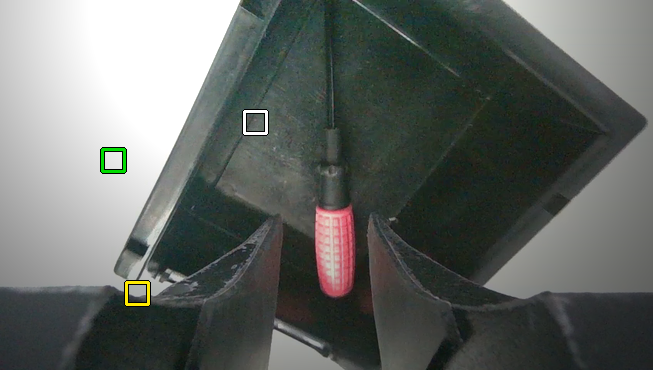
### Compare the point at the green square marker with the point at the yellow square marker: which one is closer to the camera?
point at the green square marker

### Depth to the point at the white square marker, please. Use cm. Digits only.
17.3

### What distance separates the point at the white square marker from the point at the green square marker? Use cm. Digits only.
8.1

